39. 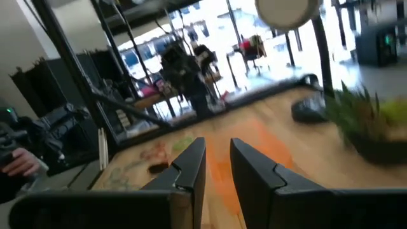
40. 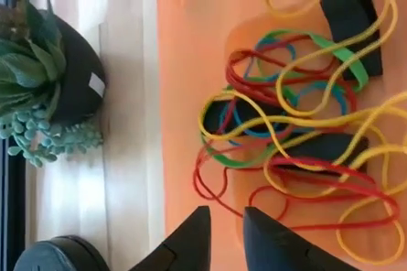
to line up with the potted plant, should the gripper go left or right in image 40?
left

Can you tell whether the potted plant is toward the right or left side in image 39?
right

